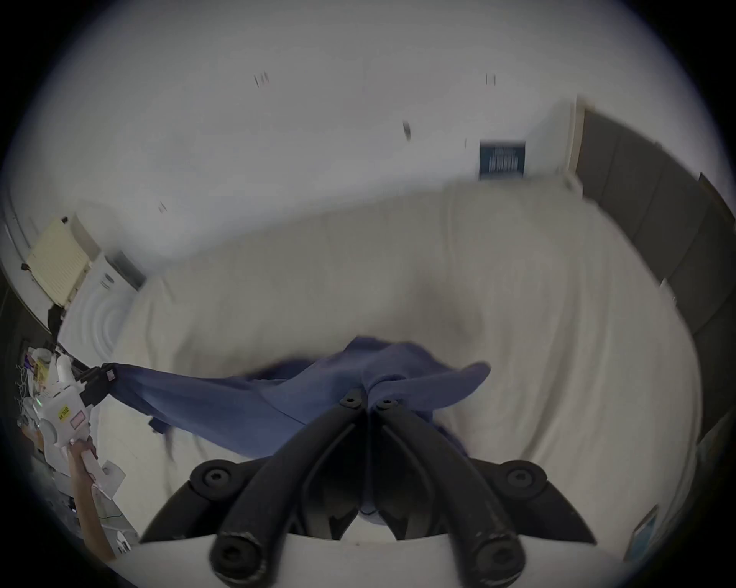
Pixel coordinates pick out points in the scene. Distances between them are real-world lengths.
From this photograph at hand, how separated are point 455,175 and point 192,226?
0.96 m

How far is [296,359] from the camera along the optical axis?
30.3 centimetres

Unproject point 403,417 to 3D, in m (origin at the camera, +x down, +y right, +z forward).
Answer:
(0.050, 0.014, 0.078)

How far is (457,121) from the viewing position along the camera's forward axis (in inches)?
17.96

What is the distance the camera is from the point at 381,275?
0.37m

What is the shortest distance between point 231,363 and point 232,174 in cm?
58.0

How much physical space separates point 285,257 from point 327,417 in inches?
17.46

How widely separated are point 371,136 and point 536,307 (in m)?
0.57

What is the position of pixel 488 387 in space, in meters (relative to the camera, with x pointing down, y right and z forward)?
(0.110, 0.144, 0.218)

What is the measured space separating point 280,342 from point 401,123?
0.61 metres

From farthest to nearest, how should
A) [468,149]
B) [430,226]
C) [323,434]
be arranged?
[468,149] > [430,226] > [323,434]

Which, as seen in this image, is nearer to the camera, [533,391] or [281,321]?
[533,391]

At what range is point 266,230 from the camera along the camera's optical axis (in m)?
0.58

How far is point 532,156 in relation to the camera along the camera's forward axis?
1.632ft

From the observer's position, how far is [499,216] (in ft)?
1.27

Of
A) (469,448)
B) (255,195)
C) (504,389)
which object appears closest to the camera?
(469,448)

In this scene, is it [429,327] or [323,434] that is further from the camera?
[429,327]

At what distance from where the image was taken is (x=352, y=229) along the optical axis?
1.538 feet

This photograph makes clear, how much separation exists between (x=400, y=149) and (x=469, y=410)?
0.64 metres

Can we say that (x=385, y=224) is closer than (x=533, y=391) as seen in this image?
No

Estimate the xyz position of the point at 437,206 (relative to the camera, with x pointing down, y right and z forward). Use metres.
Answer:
(-0.200, 0.159, 0.453)

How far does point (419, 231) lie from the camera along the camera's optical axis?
414 millimetres

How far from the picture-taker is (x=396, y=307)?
1.051 ft
